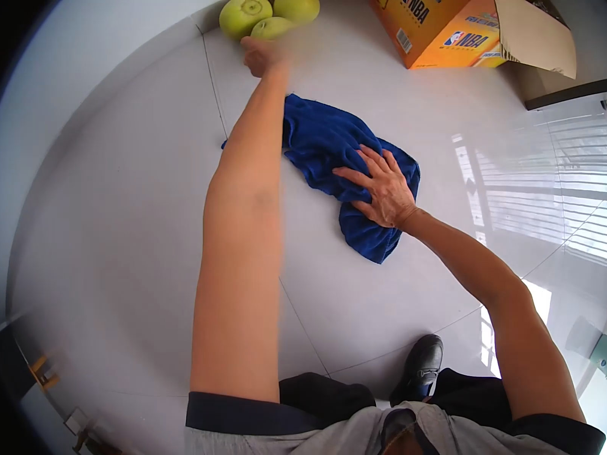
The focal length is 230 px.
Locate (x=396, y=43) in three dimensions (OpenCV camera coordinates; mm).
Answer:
(164, -357, 314)

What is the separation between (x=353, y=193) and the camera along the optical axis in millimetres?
337

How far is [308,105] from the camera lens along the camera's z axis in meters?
0.35

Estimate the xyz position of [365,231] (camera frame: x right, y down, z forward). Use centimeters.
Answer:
(10.0, 0.7, 37.0)

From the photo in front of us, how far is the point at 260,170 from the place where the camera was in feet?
0.65

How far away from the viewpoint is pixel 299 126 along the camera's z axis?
0.35 m

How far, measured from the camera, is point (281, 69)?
25.0cm

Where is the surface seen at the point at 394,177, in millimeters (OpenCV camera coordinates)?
(140, -79, 339)

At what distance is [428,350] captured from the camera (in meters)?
0.38

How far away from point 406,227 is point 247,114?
27.0 centimetres

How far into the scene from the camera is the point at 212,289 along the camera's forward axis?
0.15 meters

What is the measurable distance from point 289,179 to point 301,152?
0.159ft

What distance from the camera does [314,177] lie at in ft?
1.20

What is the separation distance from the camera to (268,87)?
0.771ft

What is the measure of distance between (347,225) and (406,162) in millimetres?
148

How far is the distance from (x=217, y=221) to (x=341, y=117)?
283 millimetres
